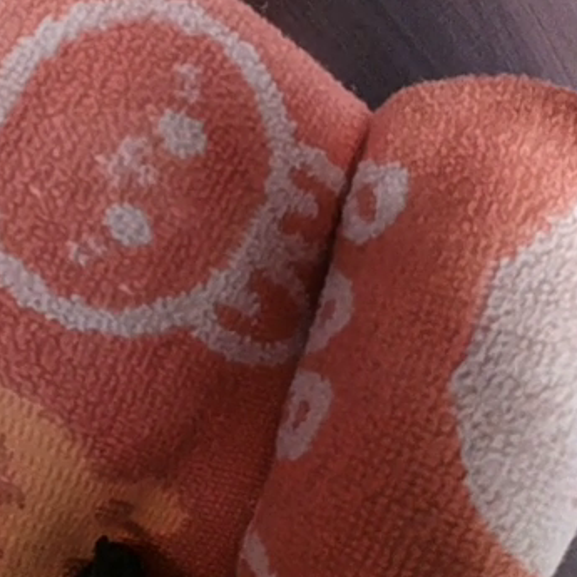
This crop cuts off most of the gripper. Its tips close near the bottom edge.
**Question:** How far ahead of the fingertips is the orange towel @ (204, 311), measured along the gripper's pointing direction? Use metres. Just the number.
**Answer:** 0.010

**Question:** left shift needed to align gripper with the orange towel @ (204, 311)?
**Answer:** yes

